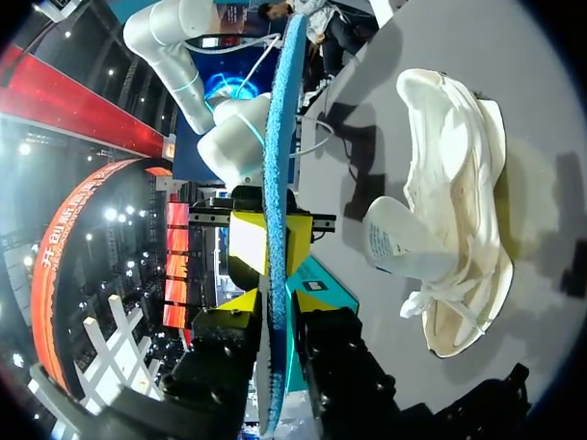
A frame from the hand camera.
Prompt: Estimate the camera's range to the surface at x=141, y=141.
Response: 4.13 metres

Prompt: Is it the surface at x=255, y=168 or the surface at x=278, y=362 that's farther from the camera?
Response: the surface at x=255, y=168

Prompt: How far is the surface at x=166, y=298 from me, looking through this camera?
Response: 5.67 metres

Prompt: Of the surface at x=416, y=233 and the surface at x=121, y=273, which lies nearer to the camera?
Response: the surface at x=416, y=233

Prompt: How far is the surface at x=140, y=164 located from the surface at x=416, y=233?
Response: 6.38 metres

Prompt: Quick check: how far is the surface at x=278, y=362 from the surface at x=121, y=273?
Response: 6.39 metres

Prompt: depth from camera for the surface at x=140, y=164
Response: 4.44 metres

